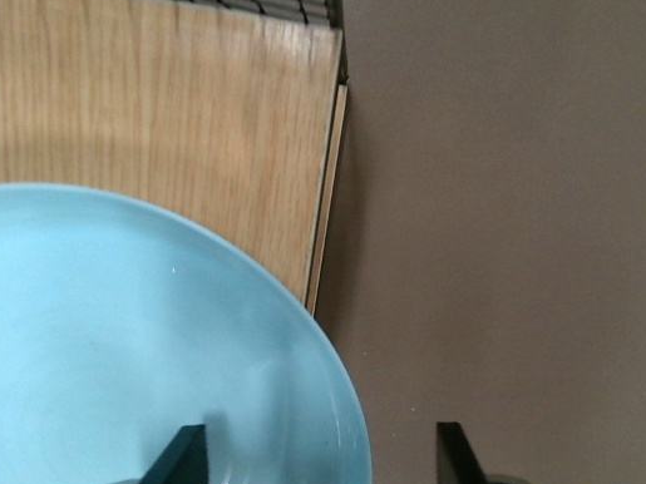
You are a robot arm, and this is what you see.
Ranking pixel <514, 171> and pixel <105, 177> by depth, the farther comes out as pixel <514, 171>.
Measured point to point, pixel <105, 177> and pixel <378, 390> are twenty-five centimetres apart.
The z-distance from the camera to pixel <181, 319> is sixteen centimetres.
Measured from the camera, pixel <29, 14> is fourteen centimetres away.
